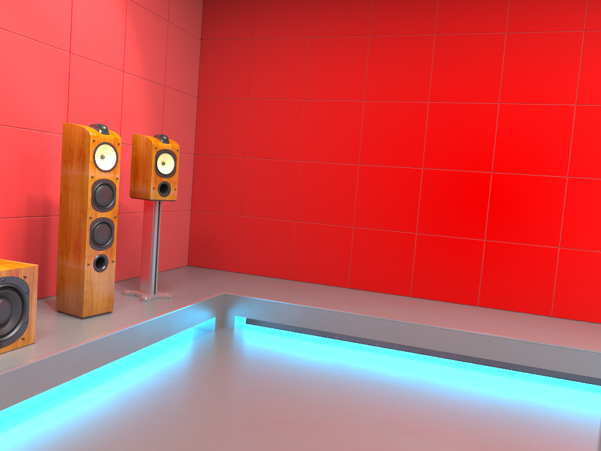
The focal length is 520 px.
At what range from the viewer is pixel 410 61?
3.97 meters

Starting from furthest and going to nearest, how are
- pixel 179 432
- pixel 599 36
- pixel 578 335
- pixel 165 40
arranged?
pixel 165 40, pixel 599 36, pixel 578 335, pixel 179 432

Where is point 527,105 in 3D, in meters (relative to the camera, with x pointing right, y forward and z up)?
(1.62, 3.71, 0.85)

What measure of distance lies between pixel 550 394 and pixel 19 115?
333 cm

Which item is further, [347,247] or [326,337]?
[347,247]

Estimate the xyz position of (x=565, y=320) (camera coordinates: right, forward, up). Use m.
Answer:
(1.86, 3.65, -0.67)

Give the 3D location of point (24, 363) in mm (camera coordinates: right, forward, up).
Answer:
(-1114, 2104, -559)

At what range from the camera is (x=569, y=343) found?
10.0 feet

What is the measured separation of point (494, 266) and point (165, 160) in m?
2.46

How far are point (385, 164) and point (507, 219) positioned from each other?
99 cm

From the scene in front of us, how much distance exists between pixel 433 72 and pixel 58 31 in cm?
257

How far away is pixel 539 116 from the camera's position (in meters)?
3.69

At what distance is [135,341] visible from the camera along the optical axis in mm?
2779

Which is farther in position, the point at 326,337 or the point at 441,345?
the point at 326,337

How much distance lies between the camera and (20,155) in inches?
115

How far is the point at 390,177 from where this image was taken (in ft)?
13.3

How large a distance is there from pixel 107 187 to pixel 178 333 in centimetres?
117

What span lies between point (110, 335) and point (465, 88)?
9.67ft

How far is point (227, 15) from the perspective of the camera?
4459 mm

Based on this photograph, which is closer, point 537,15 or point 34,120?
point 34,120

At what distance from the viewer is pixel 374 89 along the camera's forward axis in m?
4.07

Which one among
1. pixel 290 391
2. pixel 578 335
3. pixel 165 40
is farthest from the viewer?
pixel 165 40

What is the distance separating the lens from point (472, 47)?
3815mm
